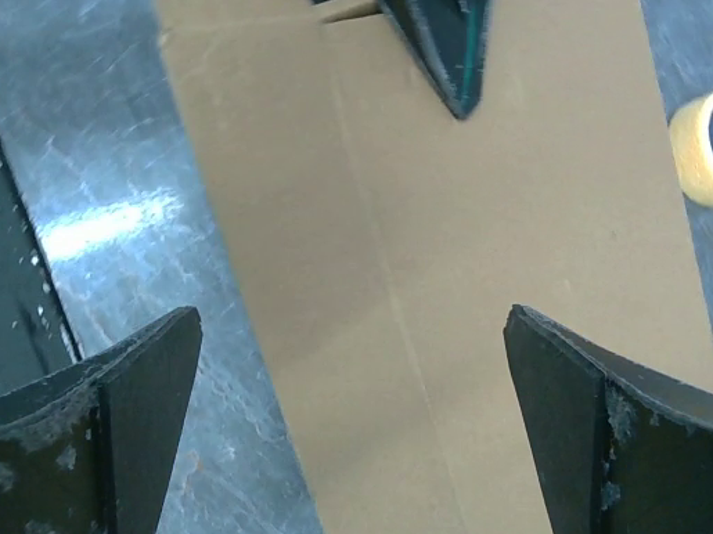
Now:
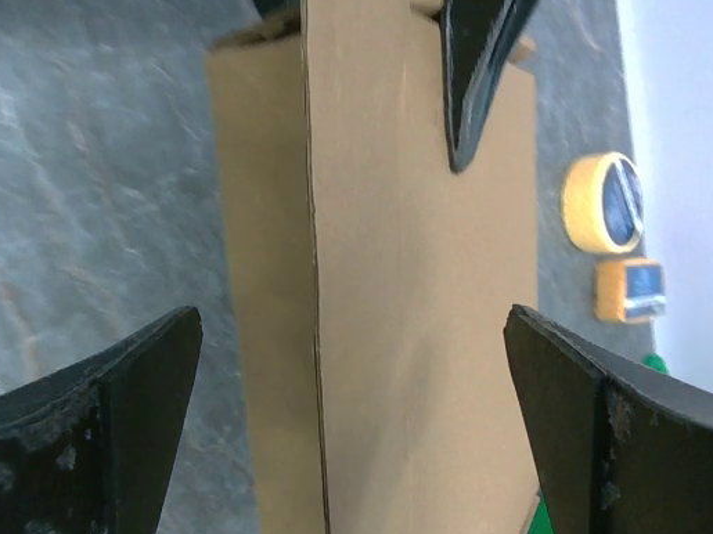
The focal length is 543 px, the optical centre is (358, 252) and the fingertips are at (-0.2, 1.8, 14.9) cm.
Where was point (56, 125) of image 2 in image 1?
[119, 188]
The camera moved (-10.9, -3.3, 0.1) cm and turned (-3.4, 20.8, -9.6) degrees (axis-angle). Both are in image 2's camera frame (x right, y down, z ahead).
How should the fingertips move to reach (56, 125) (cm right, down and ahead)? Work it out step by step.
In image 1: (119, 188)
Lens distortion: small
Corrected for the turn = (119, 188) rotated by (3.4, -20.8, 9.6) degrees = (-158, 62)
Disparity in x = -158 - 56 = -214 px
Pixels from centre = -158 - 358 = -516 px
Depth = (focal length * move right - pixels from centre * move ahead) / disparity = (543 * (-10.9) - (-516) * 0.1) / (-214) = (-5918.7 - (-51.6)) / (-214) = -5867.1 / (-214) = 27.4 cm
Right of the camera ~ -15.5 cm
Down from the camera ~ -6.5 cm
Offset = (right, down, depth) - fingertips = (-15.5, -6.5, 27.4) - (-0.2, 1.8, 14.9) = (-15.3, -8.3, 12.5) cm
Between the fingers? no
